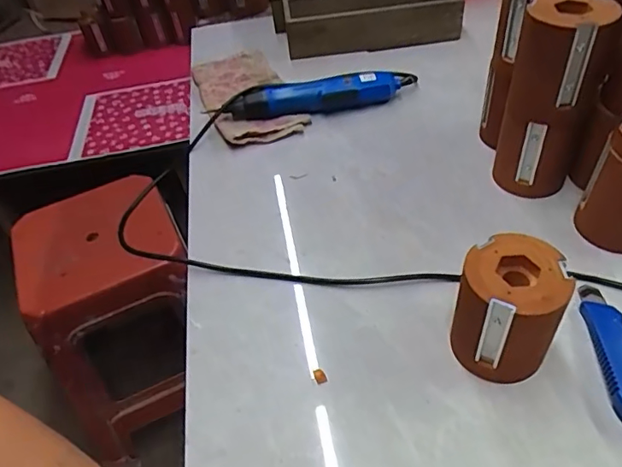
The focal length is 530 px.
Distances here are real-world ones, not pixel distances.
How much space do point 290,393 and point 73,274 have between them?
0.635 metres

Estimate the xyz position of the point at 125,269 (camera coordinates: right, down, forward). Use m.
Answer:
(-0.323, 0.063, 0.917)

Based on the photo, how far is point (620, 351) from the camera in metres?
0.436

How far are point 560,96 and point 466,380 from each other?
27.7cm

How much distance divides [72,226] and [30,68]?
1.008m

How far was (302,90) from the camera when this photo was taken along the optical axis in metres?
0.733

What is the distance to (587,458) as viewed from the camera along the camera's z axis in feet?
1.288

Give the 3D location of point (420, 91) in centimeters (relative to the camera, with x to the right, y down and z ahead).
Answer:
(15.8, -20.3, 75.9)

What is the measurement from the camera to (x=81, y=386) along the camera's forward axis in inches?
40.55

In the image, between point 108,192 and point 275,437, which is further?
point 108,192

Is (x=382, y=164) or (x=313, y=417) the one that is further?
(x=382, y=164)

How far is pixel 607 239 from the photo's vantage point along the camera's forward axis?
524 millimetres

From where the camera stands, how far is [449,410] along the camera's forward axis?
433 millimetres

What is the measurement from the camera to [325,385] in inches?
18.11

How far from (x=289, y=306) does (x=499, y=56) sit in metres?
0.360

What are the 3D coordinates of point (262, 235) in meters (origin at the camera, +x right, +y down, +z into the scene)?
(-0.054, 0.002, 0.586)

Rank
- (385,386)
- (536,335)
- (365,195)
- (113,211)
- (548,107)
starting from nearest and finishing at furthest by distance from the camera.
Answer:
1. (536,335)
2. (385,386)
3. (548,107)
4. (365,195)
5. (113,211)

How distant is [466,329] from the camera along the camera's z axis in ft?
1.402

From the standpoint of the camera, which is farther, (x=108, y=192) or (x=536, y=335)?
(x=108, y=192)

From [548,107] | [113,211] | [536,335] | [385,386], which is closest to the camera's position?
[536,335]

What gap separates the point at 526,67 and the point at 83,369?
0.955 metres

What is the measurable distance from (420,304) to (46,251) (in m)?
0.799

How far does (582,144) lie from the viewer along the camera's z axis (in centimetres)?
55.1
